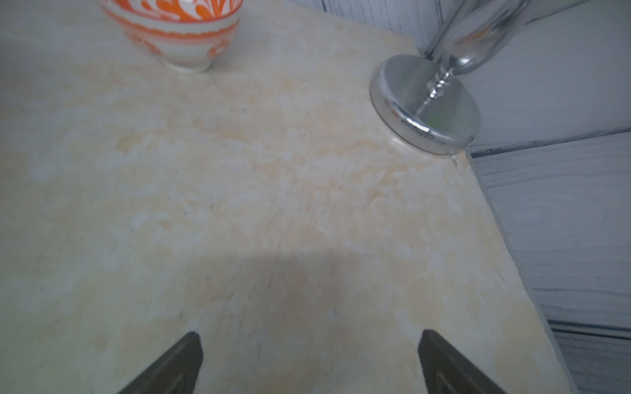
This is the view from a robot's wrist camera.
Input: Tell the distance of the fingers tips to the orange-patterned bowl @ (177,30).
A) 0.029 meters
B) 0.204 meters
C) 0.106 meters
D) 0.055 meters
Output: B
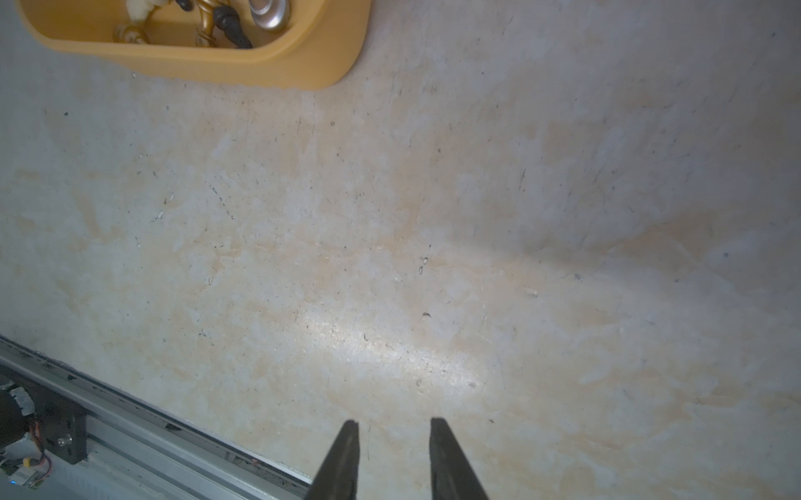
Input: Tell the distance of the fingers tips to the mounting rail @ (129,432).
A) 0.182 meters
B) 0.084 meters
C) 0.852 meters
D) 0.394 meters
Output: D
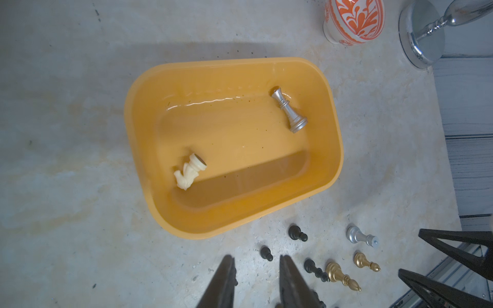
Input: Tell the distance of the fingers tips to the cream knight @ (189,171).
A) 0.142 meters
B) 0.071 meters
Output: A
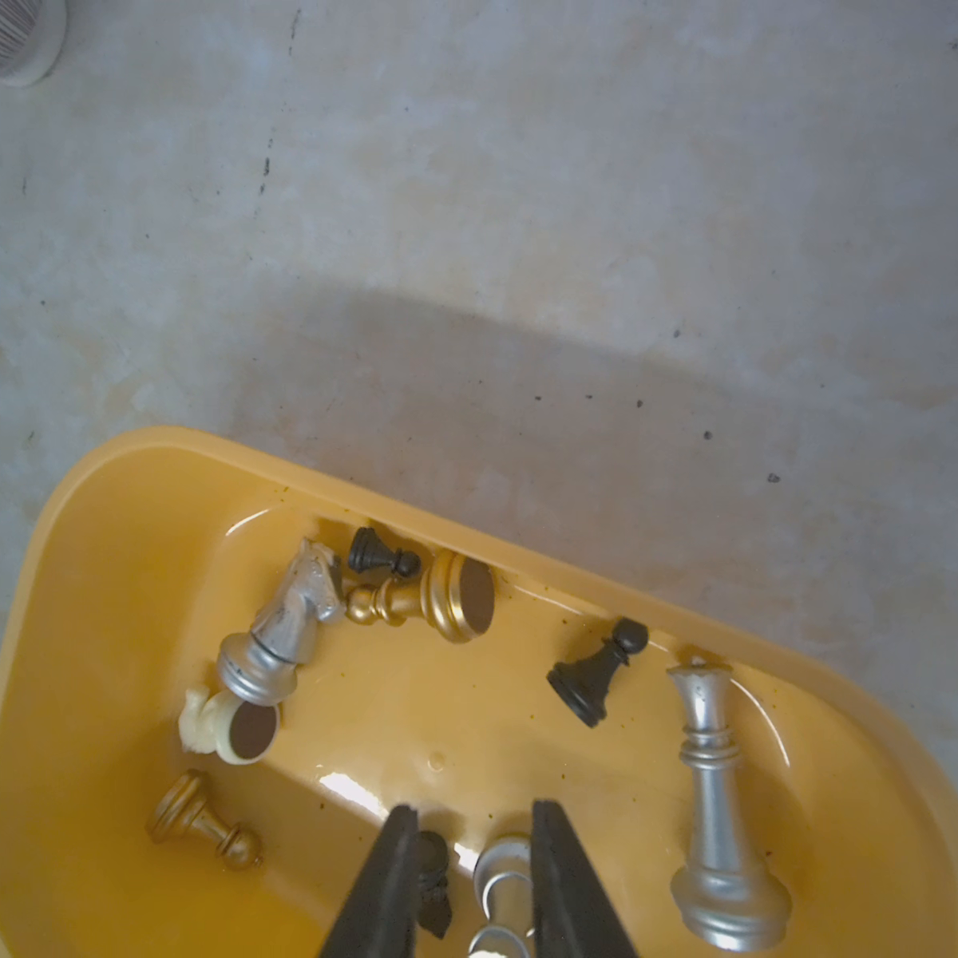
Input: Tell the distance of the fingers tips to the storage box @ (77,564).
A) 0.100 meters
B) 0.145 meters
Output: B
